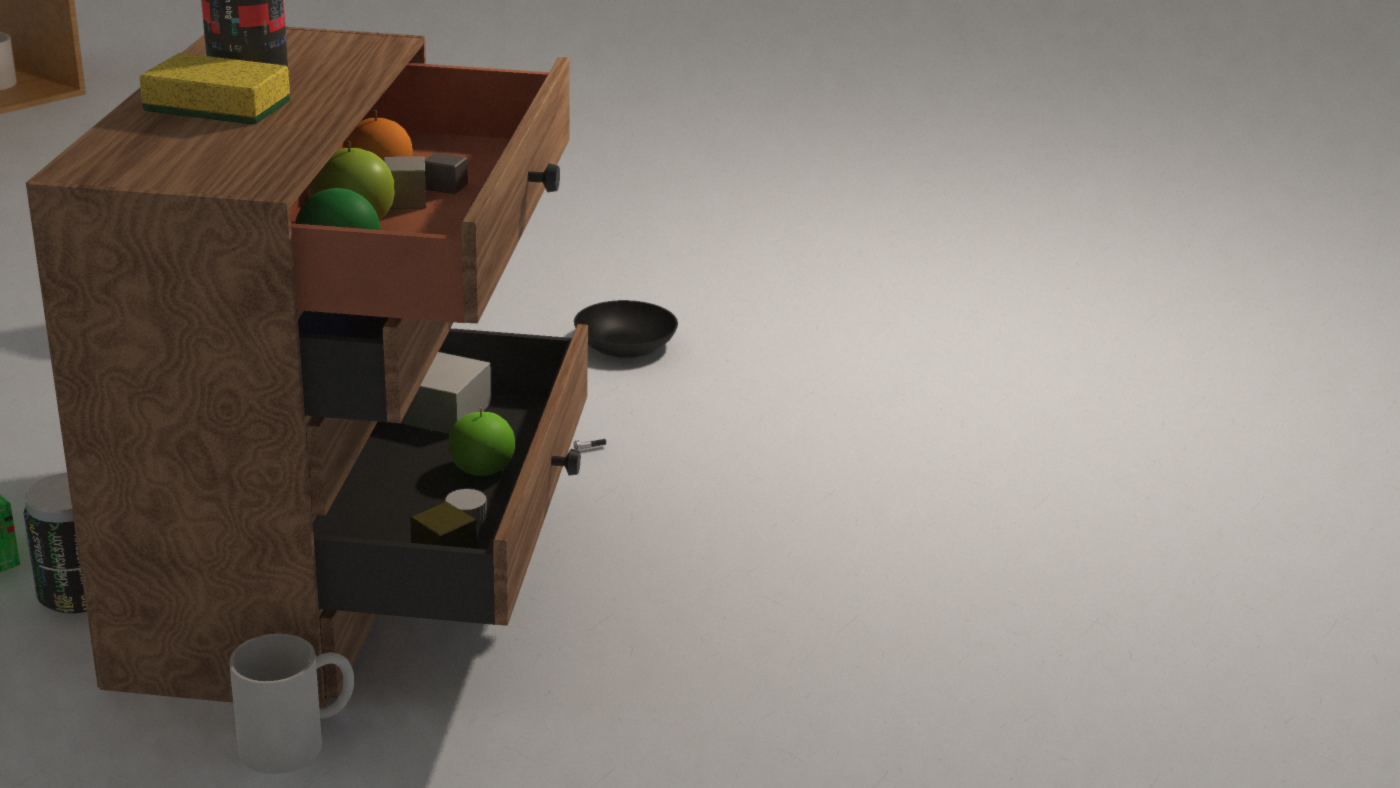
Please identify which of the mug at [284, 705] and the bowl at [627, 327] is nearest the camera. Tell me briefly.
Answer: The mug is closer to the camera.
What's the range from the camera to the cube at [408, 181]? A rough figure will do. Tell me briefly.
Answer: Roughly 6 feet.
Which one is deeper in the image, the point at [352, 429] or the point at [918, 444]? Tell me briefly.
Answer: The point at [918, 444] is the farther one.
Is the point at [60, 463] nearer to the camera than the cap at [470, 503], or the other way round? Tell me briefly.
Answer: The cap at [470, 503] is nearer the lens.
